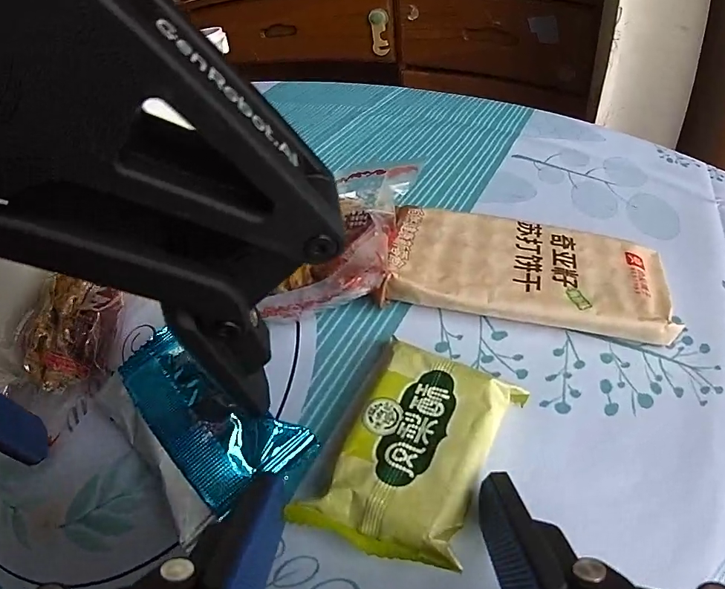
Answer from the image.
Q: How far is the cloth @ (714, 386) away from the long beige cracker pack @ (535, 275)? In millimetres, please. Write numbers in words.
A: eighty-five millimetres
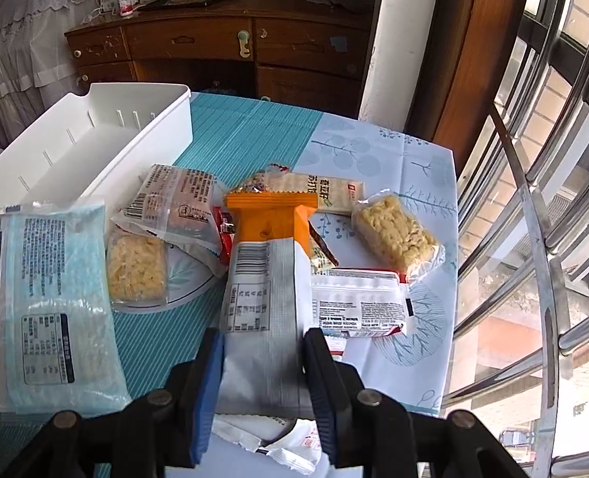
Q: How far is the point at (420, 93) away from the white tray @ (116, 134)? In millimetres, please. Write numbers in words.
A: six hundred thirty-four millimetres
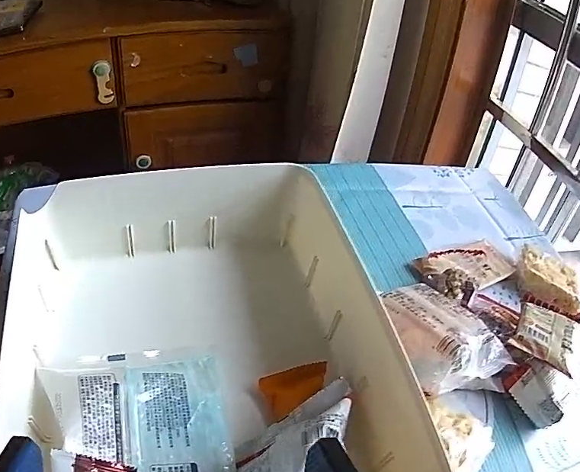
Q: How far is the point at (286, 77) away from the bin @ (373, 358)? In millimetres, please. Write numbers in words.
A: seven hundred sixty-three millimetres
